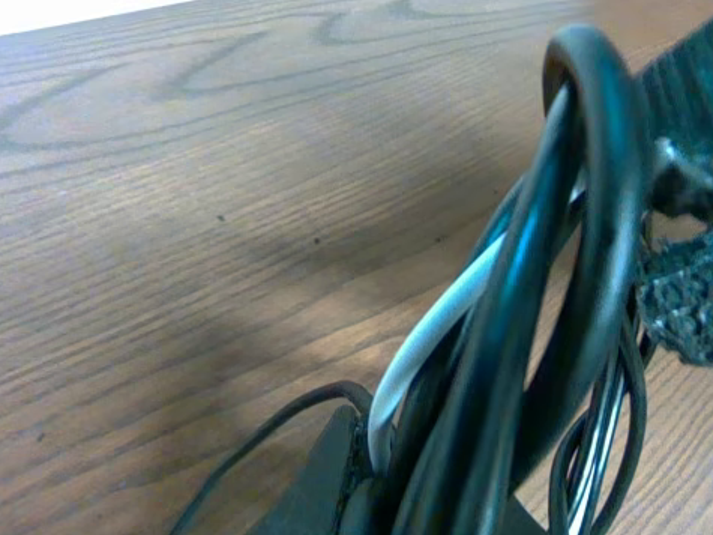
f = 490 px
I need to know: is the spot at pixel [63, 155] over 60 cm from the camera?
=> no
What's the z-distance of the spot at pixel [213, 69] from the camera? (Unit: centimetres)
=> 37.2 cm
Say which is nearer to the lens: the spot at pixel [458, 89] or the spot at pixel [401, 161].
=> the spot at pixel [401, 161]
what is distance of the spot at pixel [14, 487] to the camera
(Unit: centimetres)
=> 20.5 cm
Ranking the spot at pixel [56, 415] and the spot at pixel [517, 175] by distance from the camera, which comes out farther?
=> the spot at pixel [517, 175]
